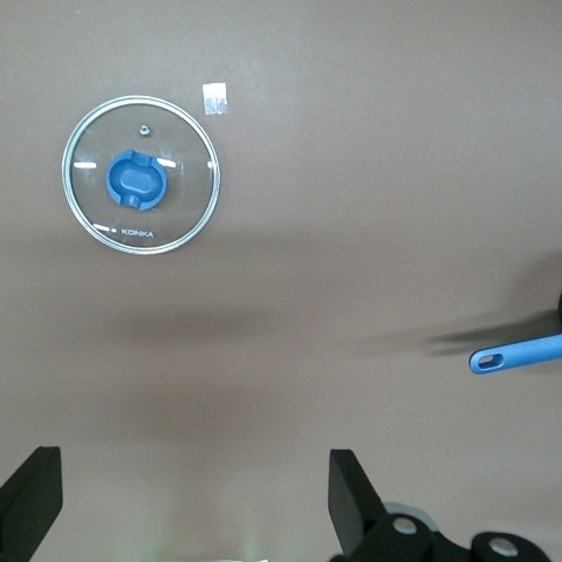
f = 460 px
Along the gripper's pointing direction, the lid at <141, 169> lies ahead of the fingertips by 12.4in.
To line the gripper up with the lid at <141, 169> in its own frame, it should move 3.0in to the left and 6.1in up.
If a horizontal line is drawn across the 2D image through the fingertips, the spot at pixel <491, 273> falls above it.
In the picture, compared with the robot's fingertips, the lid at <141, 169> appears higher.
